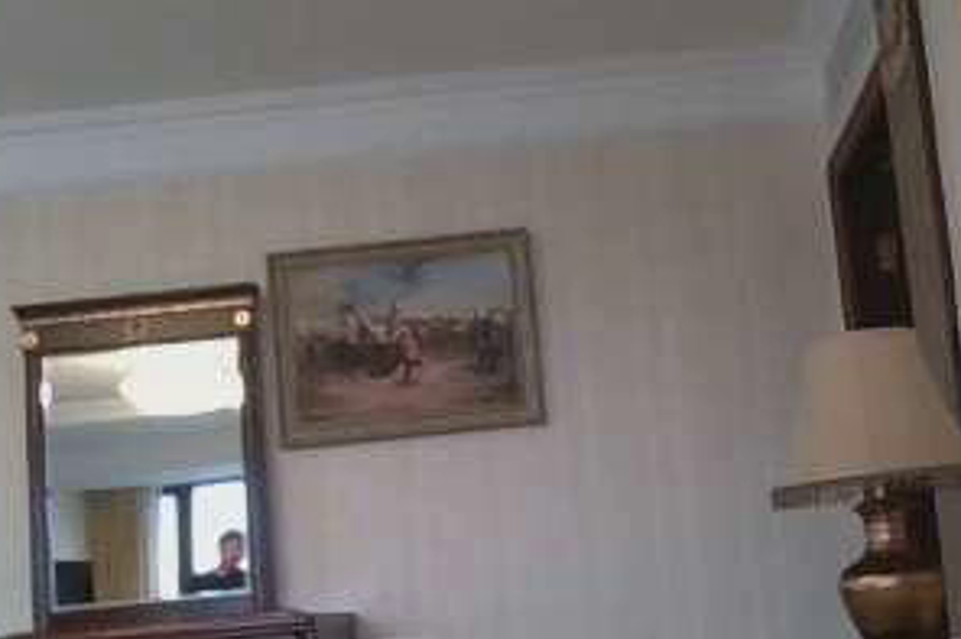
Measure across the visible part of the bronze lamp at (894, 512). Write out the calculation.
Physical size ≈ 60.0 cm
Opposite edges: (810, 343), (947, 619)
Apparent size = √((947 − 810)² + (619 − 343)²) = 308 px
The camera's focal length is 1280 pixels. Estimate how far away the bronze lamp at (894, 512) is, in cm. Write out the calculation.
Depth = focal length × physical size / apparent size = 1280 × 60.0 / 308 = 249.4 cm
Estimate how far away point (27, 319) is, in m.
3.747
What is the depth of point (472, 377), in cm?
380.1
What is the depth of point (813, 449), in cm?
244.6
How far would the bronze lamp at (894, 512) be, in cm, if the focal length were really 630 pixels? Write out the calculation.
Depth = focal length × physical size / apparent size = 630 × 60.0 / 308 = 122.7 cm
